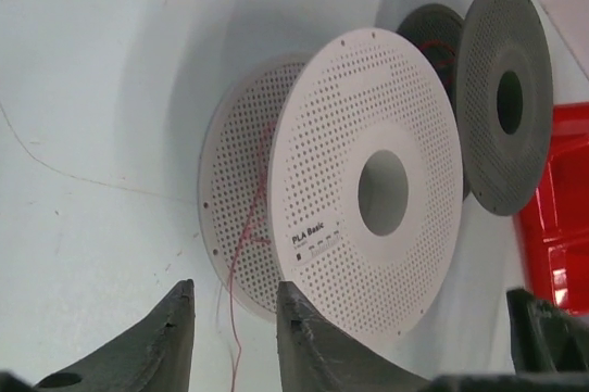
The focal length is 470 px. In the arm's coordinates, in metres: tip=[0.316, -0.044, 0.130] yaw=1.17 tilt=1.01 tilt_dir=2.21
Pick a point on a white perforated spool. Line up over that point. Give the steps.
White perforated spool: at (367, 108)
Where the gripper would land: (92, 257)
Offset right in the picture ≈ 0.143 m
Offset up in the picture ≈ 0.085 m
Picture right, in the arm's axes = (cos(yaw), sin(yaw)) = (cos(1.17), sin(1.17)) = (0.390, 0.921)
Picture up, in the arm's axes = (-sin(yaw), cos(yaw)) = (-0.921, 0.390)
Move = offset right × picture right + offset up × picture up = 0.143 × (0.390, 0.921) + 0.085 × (-0.921, 0.390) = (-0.023, 0.165) m
New position = tip + move = (0.316, -0.044) + (-0.023, 0.165) = (0.293, 0.121) m
Distance to move = √((-0.023)² + 0.165²) = 0.167 m
Lined up already (within 0.02 m)? 0.167 ≥ 0.02, so no
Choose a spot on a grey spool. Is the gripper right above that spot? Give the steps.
Grey spool: at (504, 102)
Where the gripper would land: (92, 257)
Offset right in the picture ≈ 0.358 m
Offset up in the picture ≈ 0.118 m
Picture right, in the arm's axes = (cos(yaw), sin(yaw)) = (cos(1.17), sin(1.17)) = (0.390, 0.921)
Picture up, in the arm's axes = (-sin(yaw), cos(yaw)) = (-0.921, 0.390)
Move = offset right × picture right + offset up × picture up = 0.358 × (0.390, 0.921) + 0.118 × (-0.921, 0.390) = (0.031, 0.376) m
New position = tip + move = (0.316, -0.044) + (0.031, 0.376) = (0.347, 0.332) m
Distance to move = √(0.031² + 0.376²) = 0.377 m
Lined up (within 0.02 m)? 0.377 ≥ 0.02, so no
